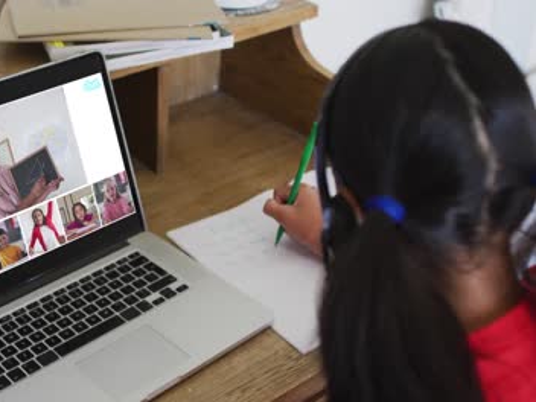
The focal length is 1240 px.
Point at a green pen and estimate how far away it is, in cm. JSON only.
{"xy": [299, 175], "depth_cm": 149.6}
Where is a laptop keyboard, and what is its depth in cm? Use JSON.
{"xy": [66, 320], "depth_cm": 135.5}
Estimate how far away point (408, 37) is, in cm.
108.8
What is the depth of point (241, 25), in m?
1.57
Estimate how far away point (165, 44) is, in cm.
145.5
